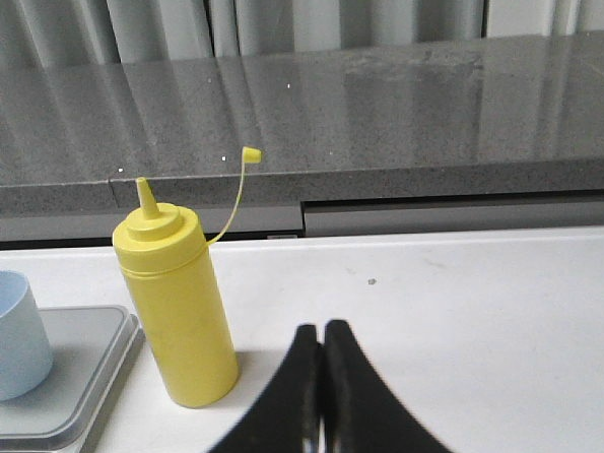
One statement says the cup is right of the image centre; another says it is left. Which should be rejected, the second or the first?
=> The first.
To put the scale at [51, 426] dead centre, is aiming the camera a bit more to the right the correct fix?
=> No.
